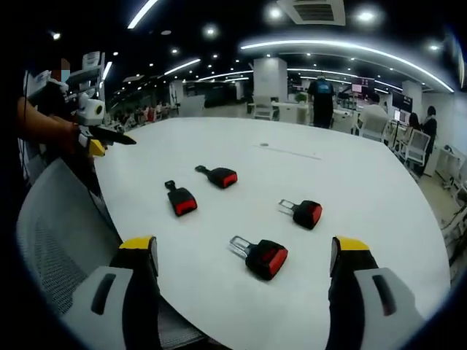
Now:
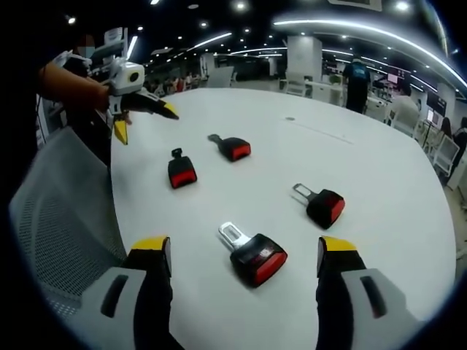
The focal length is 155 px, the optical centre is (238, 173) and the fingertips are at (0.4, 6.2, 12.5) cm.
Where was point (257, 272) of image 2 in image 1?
[269, 265]
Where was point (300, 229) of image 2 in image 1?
[291, 232]
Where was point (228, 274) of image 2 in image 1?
[245, 275]
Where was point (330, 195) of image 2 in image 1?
[309, 204]
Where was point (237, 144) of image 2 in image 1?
[225, 173]
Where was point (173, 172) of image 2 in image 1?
[175, 202]
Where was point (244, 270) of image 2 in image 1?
[258, 267]
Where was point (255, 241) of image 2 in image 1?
[261, 244]
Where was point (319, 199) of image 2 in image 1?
[301, 208]
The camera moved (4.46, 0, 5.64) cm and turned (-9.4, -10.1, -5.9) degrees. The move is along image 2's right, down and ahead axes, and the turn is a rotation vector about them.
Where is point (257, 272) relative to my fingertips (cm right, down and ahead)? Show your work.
In image 1: (269, 265)
Lens distortion: too large to triangulate
Depth ≈ 13.2 cm
Right of the camera ≈ 1.9 cm
Down from the camera ≈ 10.0 cm
From the fingertips = (right, down, depth) - fingertips = (1.9, 10.0, 13.2) - (0.4, 6.2, 12.5) = (1.5, 3.8, 0.7) cm
Between the fingers? no
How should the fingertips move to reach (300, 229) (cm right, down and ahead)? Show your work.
In image 1: (291, 232)
Lens distortion: too large to triangulate
Depth ≈ 19.9 cm
Right of the camera ≈ 8.8 cm
Down from the camera ≈ 8.0 cm
From the fingertips = (right, down, depth) - fingertips = (8.8, 8.0, 19.9) - (0.4, 6.2, 12.5) = (8.4, 1.8, 7.4) cm
Between the fingers? no
